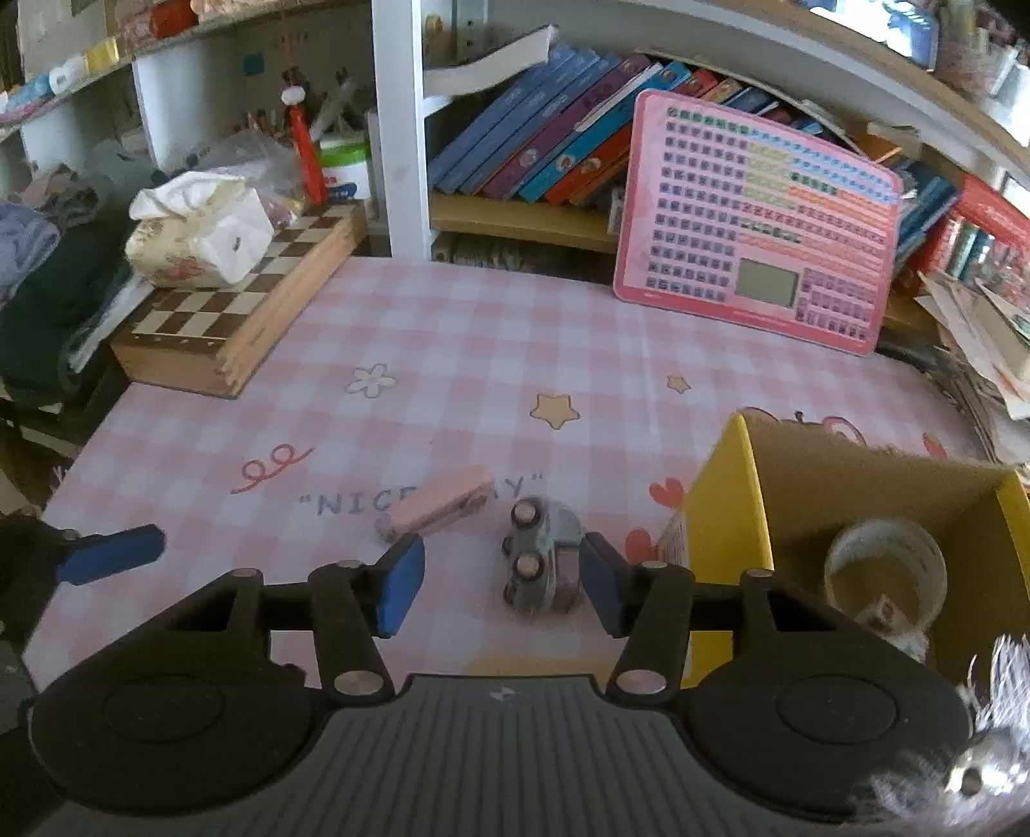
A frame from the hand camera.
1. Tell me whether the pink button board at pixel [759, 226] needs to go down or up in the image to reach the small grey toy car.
Down.
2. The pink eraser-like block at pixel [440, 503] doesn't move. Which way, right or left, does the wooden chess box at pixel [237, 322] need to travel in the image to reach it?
Right.
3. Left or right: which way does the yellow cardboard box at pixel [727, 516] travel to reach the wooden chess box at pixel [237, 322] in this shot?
Left.
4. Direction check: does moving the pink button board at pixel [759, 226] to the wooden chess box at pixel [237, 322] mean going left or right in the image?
Left.
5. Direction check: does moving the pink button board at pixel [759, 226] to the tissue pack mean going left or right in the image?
Left.
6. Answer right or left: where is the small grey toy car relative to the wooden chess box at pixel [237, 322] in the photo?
Right.
